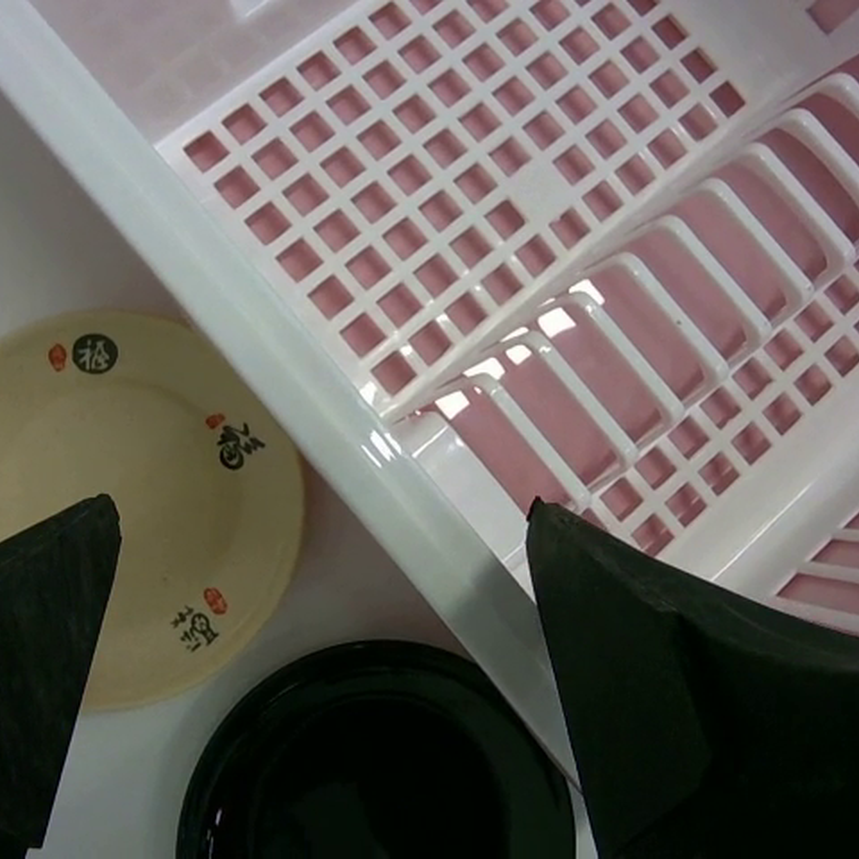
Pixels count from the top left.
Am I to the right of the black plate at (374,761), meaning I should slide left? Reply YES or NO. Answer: NO
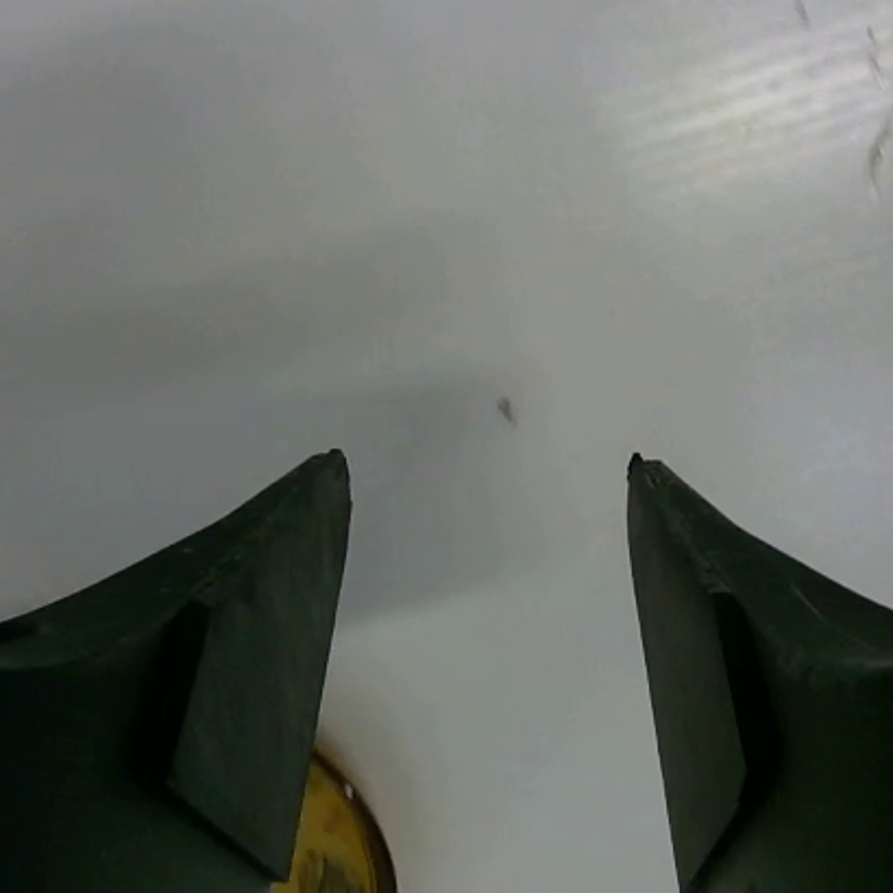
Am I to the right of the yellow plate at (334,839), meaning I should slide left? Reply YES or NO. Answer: YES
